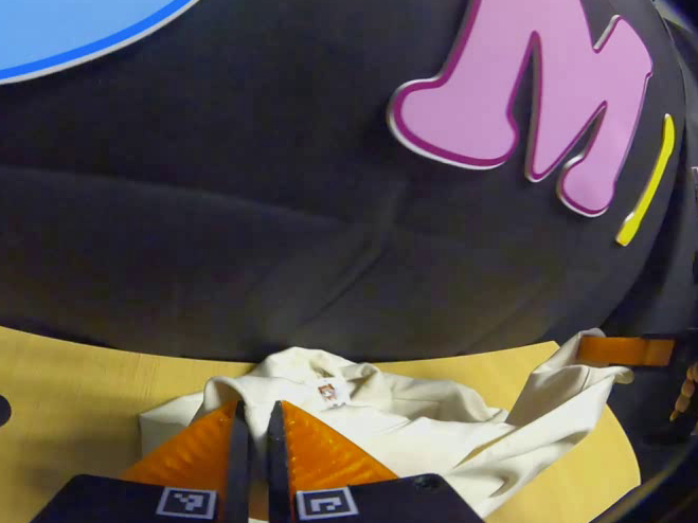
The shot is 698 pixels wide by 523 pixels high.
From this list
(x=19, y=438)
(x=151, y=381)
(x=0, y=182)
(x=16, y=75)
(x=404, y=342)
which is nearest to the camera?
(x=16, y=75)

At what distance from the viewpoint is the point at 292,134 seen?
0.18m

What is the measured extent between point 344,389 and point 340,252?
21.2 cm

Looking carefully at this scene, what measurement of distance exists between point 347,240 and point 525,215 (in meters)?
0.19

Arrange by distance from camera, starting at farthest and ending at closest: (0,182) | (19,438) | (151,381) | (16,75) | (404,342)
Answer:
1. (404,342)
2. (151,381)
3. (19,438)
4. (0,182)
5. (16,75)

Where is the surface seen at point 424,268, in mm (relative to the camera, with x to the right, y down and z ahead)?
(70, 8, 309)

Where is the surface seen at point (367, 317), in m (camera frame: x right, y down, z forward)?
(0.020, 0.063, 0.340)

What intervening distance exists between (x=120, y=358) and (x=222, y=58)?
0.36 meters

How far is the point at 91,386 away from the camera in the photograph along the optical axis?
26.0 centimetres

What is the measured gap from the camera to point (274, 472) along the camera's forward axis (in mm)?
77

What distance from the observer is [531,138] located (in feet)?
0.75

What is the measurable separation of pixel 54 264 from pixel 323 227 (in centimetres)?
21.0

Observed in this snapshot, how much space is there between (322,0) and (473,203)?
0.678 feet

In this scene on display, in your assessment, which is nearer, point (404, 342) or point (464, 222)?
point (464, 222)

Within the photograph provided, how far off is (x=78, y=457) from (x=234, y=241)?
28.3cm

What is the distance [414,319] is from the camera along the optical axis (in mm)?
373

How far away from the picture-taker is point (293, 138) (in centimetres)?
18.5

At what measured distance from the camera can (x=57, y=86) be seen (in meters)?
0.11

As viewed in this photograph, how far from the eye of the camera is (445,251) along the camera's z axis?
0.991 ft

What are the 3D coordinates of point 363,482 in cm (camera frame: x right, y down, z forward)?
(0.9, 6.8, 7.5)

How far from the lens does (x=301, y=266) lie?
0.857 ft

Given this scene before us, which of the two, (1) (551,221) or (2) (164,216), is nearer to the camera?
(2) (164,216)

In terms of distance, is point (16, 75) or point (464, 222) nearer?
point (16, 75)
